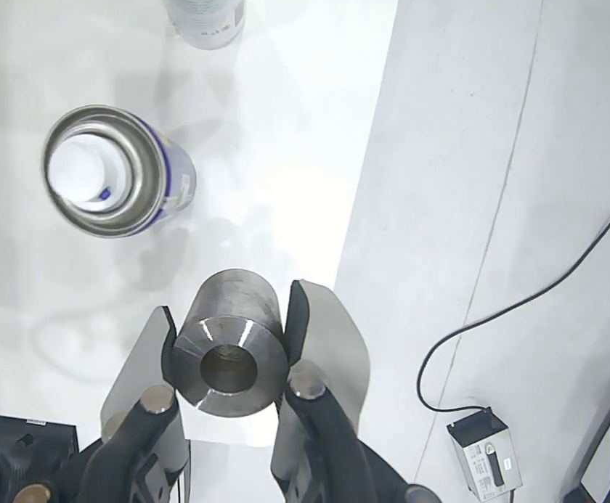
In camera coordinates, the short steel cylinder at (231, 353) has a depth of 4 in.
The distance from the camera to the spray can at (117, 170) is 4 in.
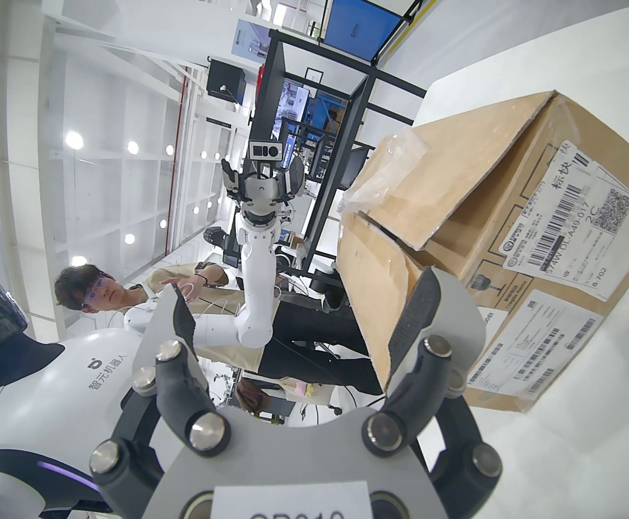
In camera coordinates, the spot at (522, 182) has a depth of 5 in.
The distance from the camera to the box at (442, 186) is 7 in.
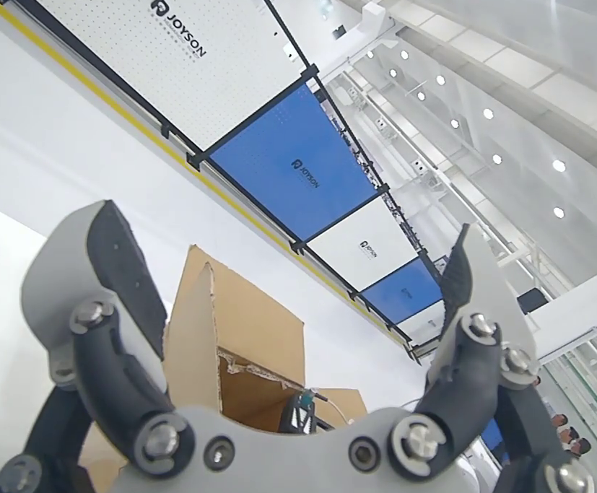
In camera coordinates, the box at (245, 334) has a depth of 21 in.
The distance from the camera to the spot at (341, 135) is 111 in.
